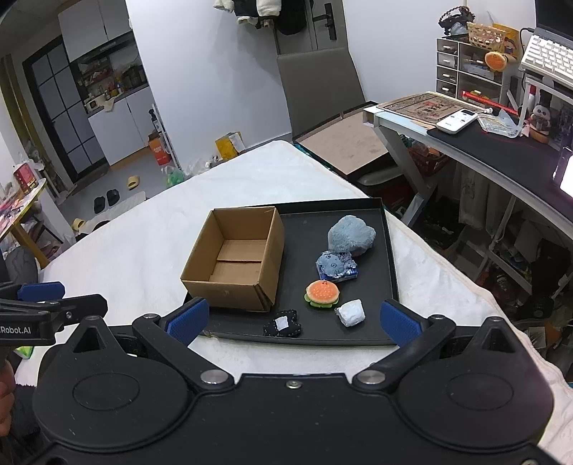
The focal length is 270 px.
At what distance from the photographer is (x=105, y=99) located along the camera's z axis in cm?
205.6

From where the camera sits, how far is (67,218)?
6.512 feet

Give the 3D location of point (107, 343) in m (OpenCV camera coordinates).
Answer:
(-0.055, 0.032, 0.061)

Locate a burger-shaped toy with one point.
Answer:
[322, 293]

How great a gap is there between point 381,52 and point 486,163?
0.830 meters

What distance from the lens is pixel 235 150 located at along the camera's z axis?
5.791 ft

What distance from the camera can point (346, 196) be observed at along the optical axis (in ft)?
2.255

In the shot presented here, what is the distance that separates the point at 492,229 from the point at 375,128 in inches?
18.90

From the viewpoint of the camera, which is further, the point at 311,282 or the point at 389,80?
the point at 389,80

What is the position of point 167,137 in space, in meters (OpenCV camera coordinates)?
(-0.888, -0.695, 1.646)

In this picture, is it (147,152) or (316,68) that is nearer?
(316,68)

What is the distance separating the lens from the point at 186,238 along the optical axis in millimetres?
695

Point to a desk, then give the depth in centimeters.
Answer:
[501,150], 37.0 centimeters

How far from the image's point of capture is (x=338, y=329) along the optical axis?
44.4 cm

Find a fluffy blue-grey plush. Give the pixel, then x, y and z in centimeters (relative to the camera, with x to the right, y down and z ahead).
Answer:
(351,234), at (11.1, -0.2, 50.2)

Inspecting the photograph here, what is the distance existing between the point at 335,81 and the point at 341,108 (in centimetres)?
13.0

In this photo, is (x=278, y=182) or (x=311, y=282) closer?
(x=311, y=282)

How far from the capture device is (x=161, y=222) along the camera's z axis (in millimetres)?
778

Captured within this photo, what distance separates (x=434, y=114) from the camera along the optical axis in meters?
0.500

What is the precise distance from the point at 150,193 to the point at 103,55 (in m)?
1.990

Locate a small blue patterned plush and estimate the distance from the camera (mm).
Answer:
[335, 267], 490 mm
